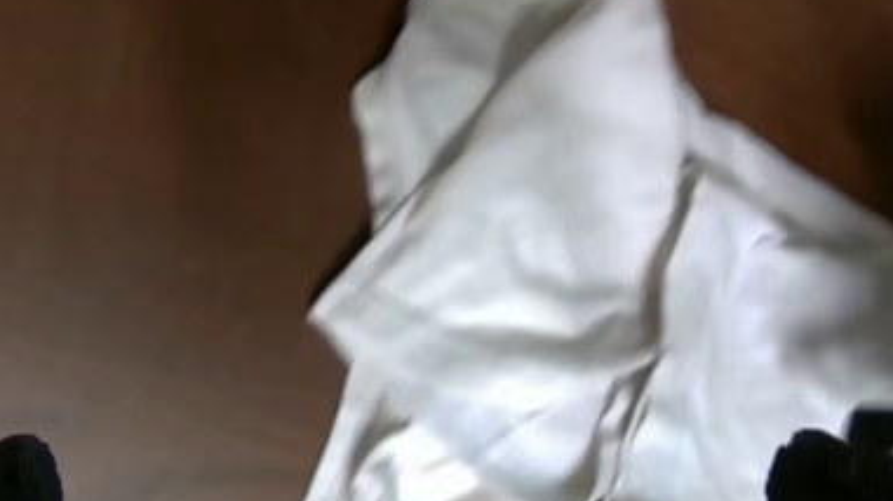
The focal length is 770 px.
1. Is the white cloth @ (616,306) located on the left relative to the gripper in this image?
No
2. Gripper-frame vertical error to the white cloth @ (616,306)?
106 mm down
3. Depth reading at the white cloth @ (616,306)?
318 mm
